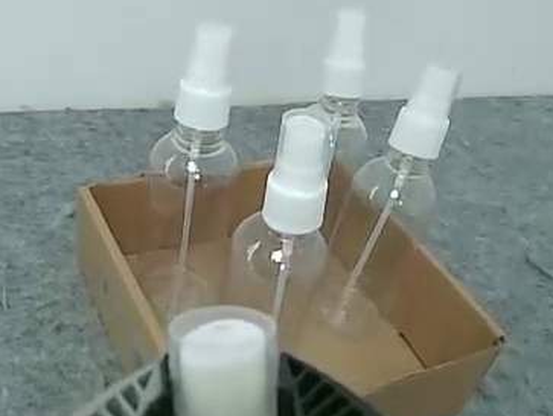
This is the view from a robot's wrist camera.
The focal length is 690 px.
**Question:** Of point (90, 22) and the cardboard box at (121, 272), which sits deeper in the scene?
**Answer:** point (90, 22)

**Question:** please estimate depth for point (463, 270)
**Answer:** 419 mm

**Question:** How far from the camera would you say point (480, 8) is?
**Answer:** 574 mm

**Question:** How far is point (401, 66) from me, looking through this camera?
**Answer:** 577 mm

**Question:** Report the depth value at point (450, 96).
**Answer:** 297 mm

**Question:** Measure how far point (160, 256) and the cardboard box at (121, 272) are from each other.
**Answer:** 74 mm

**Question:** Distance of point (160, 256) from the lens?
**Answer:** 364 mm

